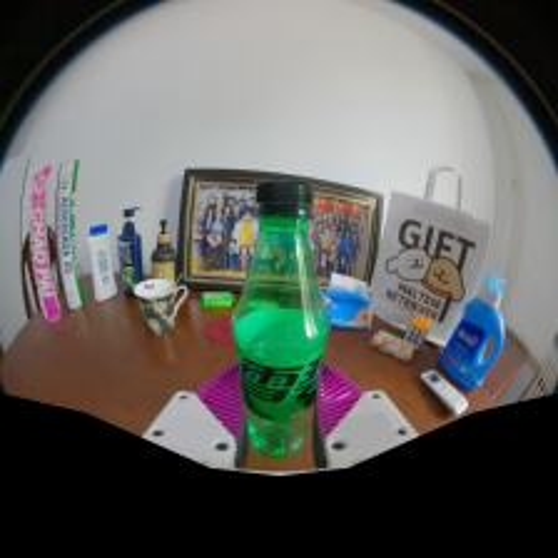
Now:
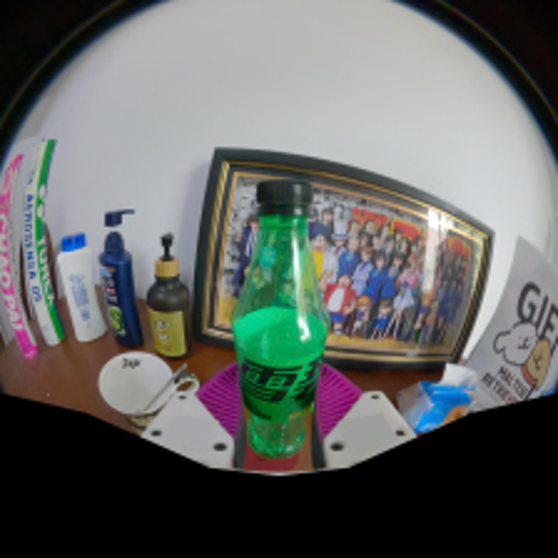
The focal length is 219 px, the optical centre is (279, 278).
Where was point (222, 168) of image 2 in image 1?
[190, 180]
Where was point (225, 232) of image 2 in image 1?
[193, 217]
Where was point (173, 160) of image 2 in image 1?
[156, 176]
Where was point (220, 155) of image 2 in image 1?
[188, 173]
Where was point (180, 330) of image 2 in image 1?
[172, 274]
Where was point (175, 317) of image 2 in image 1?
[169, 266]
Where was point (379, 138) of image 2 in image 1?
[286, 148]
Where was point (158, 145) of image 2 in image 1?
[144, 166]
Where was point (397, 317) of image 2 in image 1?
hidden
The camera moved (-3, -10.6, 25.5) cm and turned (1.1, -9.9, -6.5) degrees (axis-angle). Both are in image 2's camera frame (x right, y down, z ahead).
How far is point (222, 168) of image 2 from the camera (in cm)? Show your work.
Same point in image 1: (190, 180)
Lens distortion: too large to triangulate
Depth by eye ≈ 31.6 cm
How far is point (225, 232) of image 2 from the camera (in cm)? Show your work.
Same point in image 1: (193, 217)
Lens distortion: too large to triangulate
Depth by eye ≈ 35.2 cm
